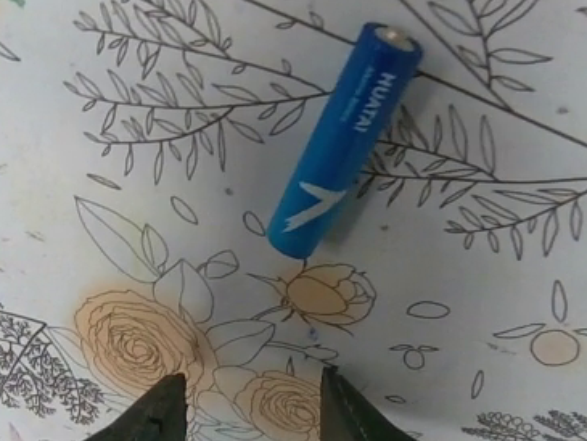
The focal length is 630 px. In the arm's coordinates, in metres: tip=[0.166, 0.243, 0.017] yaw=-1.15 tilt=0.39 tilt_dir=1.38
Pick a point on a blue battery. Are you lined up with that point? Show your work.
Blue battery: pixel (381, 65)
Spot straight below the gripper: (263, 367)
Offset right in the image ≈ 0.021 m
Offset up in the image ≈ 0.077 m
Image right, in the arm's axes = (cos(yaw), sin(yaw)) = (cos(-1.15), sin(-1.15)) = (0.408, -0.913)
Image up, in the arm's axes = (-sin(yaw), cos(yaw)) = (0.913, 0.408)
Move = offset right × image right + offset up × image up = 0.021 × (0.408, -0.913) + 0.077 × (0.913, 0.408) = (0.079, 0.012) m
Goal = tip + move = (0.166, 0.243) + (0.079, 0.012) = (0.245, 0.255) m
Distance to move = √(0.079² + 0.012²) = 0.080 m
Lined up (within 0.02 m)? 0.080 ≥ 0.02, so no
